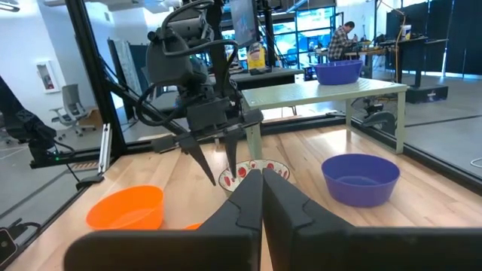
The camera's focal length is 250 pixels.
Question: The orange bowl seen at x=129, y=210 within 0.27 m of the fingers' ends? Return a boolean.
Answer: False

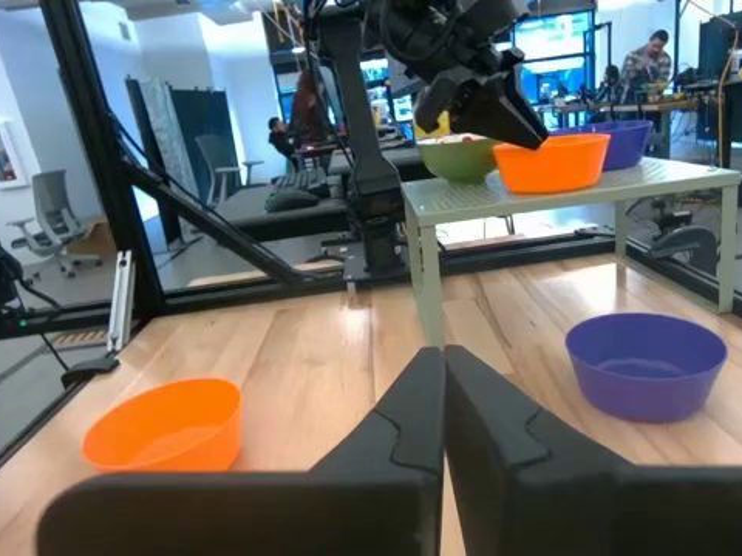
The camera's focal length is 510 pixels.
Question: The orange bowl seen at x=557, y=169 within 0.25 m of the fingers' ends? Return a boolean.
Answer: False

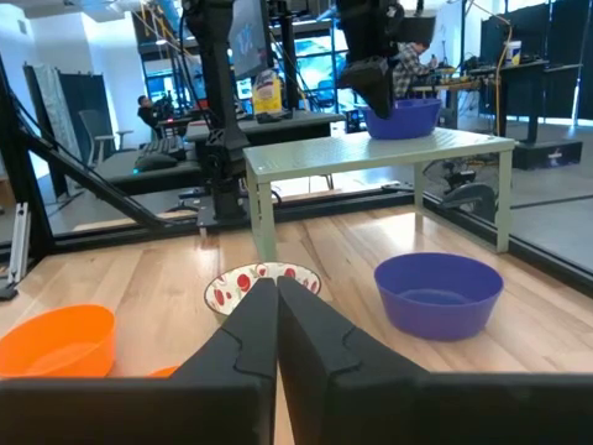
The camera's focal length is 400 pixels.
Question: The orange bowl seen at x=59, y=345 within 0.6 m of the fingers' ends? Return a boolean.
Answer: True

